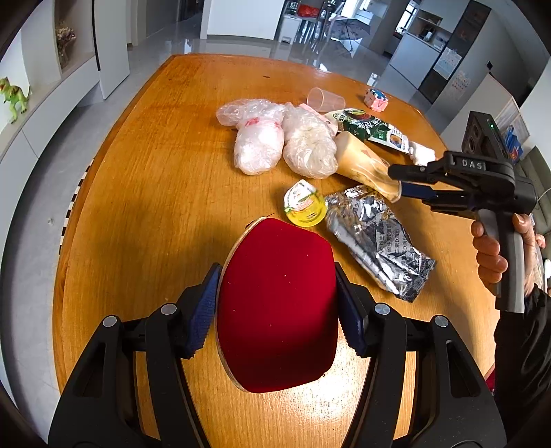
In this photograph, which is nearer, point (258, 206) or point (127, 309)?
point (127, 309)

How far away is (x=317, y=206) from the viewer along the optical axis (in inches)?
7.82

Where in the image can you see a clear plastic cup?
(325, 99)

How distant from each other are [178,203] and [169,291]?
0.261ft

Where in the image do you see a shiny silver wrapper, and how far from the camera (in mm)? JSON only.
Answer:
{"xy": [375, 238], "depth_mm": 190}

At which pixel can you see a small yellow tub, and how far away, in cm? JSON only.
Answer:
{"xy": [305, 203], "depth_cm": 19.7}

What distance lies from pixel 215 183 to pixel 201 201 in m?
0.024

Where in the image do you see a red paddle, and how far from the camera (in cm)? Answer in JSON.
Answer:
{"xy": [277, 303], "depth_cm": 8.3}

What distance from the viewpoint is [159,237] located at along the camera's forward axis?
0.162 metres

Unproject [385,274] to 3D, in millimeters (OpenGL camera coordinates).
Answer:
(101, -49, -175)

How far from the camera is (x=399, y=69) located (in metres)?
2.665

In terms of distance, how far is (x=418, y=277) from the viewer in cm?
17.7

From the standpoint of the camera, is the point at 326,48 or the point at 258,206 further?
the point at 326,48

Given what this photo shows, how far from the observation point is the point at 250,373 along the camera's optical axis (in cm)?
7.3

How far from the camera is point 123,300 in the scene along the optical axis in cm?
13.0

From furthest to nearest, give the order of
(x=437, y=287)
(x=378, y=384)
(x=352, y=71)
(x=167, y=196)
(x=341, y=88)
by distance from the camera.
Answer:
(x=352, y=71) > (x=341, y=88) > (x=437, y=287) > (x=167, y=196) > (x=378, y=384)

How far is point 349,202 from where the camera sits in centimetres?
20.5

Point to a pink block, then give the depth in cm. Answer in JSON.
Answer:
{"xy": [376, 99], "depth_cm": 35.8}

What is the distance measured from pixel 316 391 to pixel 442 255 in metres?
0.246

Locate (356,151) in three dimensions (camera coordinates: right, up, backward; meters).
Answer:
(0.086, 0.075, -0.208)

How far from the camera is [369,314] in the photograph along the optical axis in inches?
2.80

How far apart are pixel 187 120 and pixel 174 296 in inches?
8.33

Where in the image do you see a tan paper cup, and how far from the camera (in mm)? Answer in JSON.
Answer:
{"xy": [365, 165], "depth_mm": 211}
